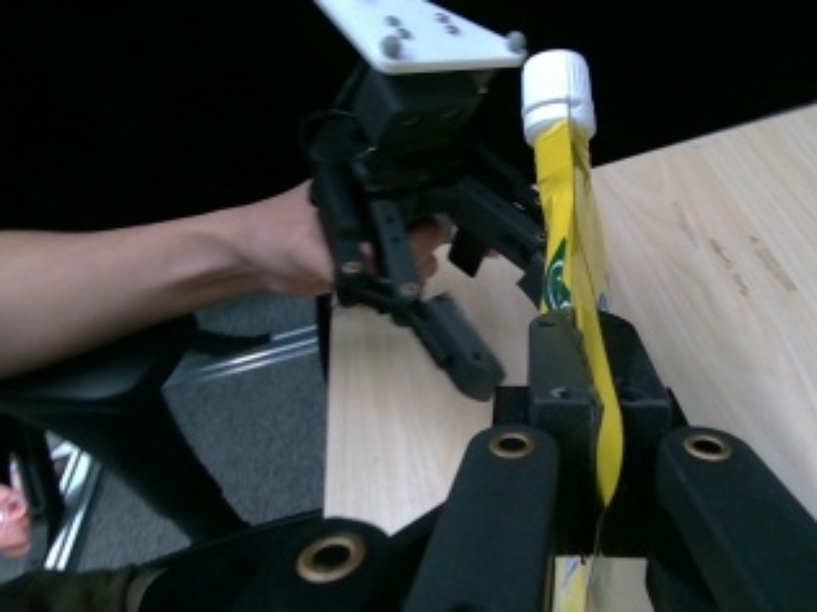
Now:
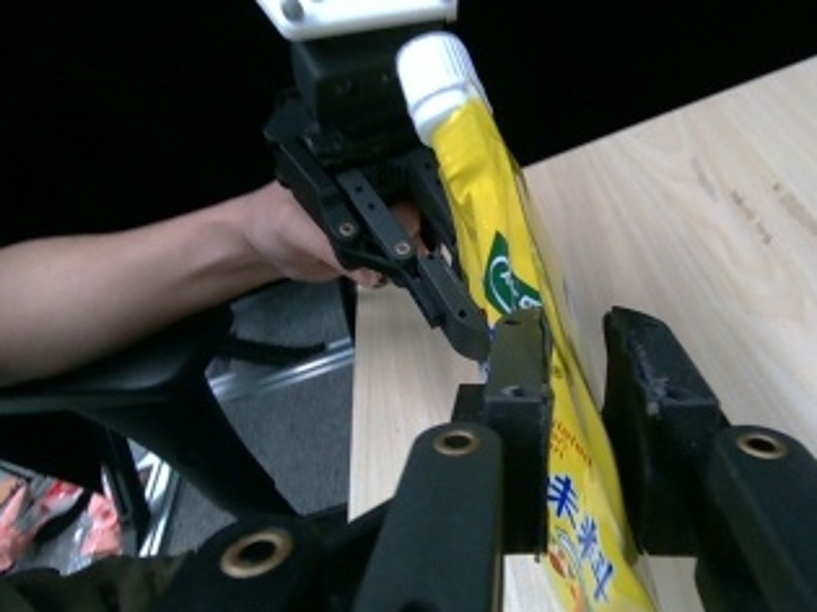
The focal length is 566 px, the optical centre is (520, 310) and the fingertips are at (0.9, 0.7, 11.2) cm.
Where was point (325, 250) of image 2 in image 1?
[329, 271]
